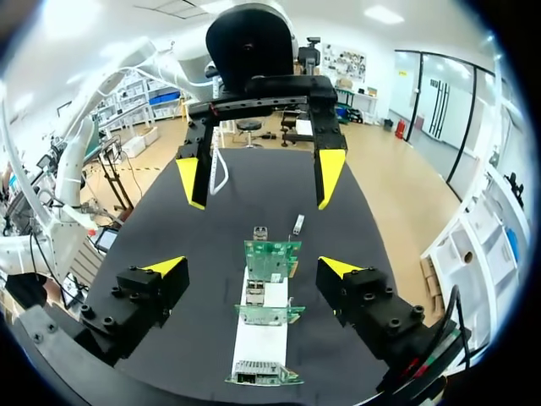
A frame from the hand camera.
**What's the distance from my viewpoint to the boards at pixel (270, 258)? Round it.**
22 cm

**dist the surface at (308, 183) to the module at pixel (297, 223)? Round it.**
17 cm

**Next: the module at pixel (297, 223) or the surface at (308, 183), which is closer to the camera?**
the module at pixel (297, 223)

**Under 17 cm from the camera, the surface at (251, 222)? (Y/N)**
N

